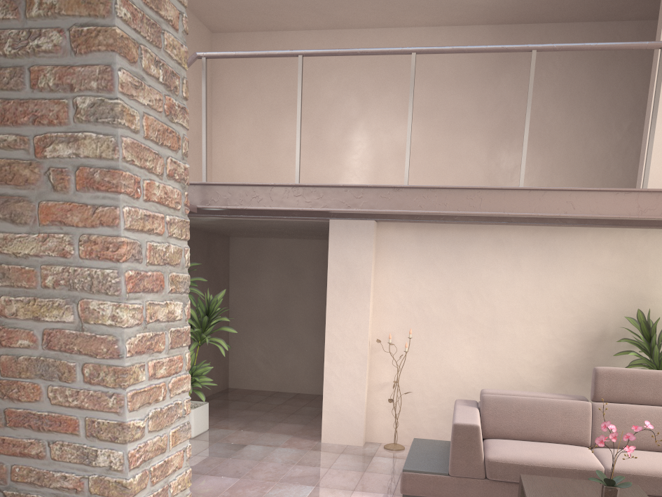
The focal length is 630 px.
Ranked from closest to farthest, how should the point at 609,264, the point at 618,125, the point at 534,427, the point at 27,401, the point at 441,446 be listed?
the point at 27,401 < the point at 534,427 < the point at 441,446 < the point at 609,264 < the point at 618,125

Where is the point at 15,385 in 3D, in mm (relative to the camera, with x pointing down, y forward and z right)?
(357, 1671, -842)

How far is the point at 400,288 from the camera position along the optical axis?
231 inches

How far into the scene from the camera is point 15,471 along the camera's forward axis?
1661 mm

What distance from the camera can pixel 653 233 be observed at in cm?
546

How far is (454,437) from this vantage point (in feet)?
13.4

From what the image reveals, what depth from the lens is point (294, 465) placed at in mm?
4928

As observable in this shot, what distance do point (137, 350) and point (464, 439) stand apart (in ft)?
9.67

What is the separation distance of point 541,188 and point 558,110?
2831 mm

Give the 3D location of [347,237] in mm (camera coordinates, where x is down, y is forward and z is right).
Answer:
(-87, 5813, 149)

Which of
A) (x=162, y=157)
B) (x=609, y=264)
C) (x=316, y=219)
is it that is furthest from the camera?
(x=316, y=219)

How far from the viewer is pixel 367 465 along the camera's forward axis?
16.4ft

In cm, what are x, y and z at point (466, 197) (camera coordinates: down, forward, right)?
(-37, 511, 103)

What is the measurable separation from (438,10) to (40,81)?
629 centimetres

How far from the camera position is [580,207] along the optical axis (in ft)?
16.2

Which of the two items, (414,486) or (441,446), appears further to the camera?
(441,446)

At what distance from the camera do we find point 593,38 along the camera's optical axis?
744 centimetres

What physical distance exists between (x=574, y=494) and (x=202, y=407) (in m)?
3.70

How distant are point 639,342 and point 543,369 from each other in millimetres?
813

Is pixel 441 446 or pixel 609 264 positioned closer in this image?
pixel 441 446

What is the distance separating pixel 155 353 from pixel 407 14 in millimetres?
6454

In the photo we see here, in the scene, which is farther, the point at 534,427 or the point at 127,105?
the point at 534,427

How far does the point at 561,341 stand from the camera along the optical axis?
5541mm
